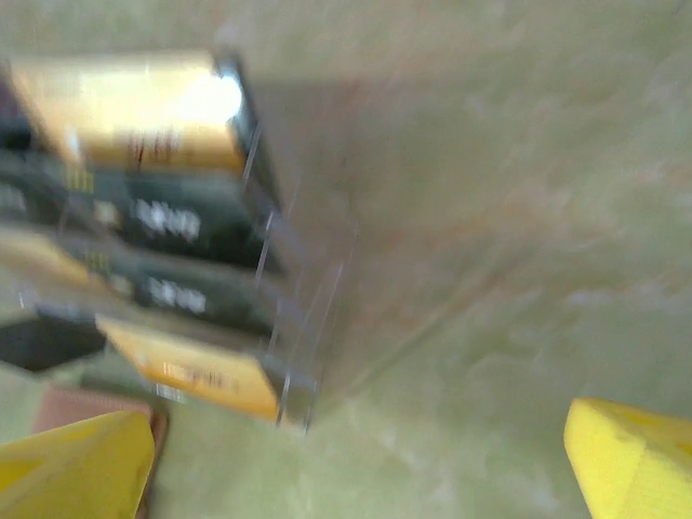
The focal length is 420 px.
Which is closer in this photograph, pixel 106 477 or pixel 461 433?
pixel 106 477

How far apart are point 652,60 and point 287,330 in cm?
21.6

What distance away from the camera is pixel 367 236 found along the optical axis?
21.2 centimetres

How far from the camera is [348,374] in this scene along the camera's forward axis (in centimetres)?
19.5

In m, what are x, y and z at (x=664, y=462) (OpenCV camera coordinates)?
(0.049, 0.032, 0.065)

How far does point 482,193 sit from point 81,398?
0.23m

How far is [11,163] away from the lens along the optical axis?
16.2 centimetres

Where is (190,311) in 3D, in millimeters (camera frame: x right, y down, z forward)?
(-68, 22, 179)

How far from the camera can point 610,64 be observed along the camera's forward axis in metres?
0.20

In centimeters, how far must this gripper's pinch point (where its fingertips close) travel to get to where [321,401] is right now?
10.7

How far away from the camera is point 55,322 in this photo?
0.25 metres

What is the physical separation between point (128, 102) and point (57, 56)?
11.69 inches

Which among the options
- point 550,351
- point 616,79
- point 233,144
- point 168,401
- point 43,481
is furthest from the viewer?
point 168,401

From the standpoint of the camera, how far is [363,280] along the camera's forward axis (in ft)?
0.68

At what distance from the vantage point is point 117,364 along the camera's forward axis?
236 millimetres

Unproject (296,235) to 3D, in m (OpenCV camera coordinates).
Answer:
(-0.028, -0.013, 0.225)

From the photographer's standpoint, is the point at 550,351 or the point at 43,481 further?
the point at 550,351

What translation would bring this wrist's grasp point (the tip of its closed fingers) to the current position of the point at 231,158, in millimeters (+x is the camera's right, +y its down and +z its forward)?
(-39, -69, 40)

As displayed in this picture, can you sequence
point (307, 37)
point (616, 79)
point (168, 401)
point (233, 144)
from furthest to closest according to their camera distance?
point (307, 37) → point (168, 401) → point (616, 79) → point (233, 144)

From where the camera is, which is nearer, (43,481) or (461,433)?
(43,481)

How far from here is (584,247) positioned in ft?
0.59

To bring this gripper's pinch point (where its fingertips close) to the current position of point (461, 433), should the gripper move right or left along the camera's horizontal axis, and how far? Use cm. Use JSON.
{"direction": "right", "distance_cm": 4.5}

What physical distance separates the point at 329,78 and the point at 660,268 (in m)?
0.20

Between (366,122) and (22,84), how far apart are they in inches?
5.98

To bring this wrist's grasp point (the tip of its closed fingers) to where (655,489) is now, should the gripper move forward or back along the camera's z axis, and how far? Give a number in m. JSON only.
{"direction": "back", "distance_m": 0.026}

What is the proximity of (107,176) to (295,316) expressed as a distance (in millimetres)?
104

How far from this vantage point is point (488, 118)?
211 mm
